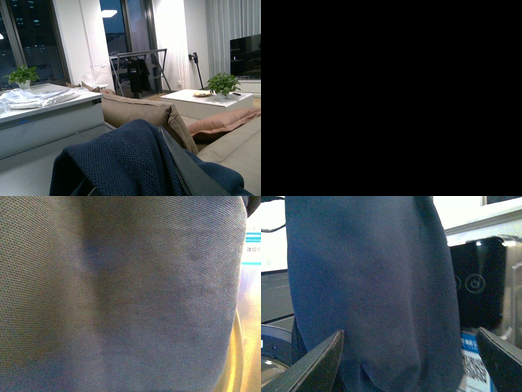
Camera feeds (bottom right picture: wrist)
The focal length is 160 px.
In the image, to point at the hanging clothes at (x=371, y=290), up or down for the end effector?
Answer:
up
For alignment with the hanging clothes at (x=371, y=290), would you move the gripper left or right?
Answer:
left
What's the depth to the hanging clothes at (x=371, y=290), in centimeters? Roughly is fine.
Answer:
10
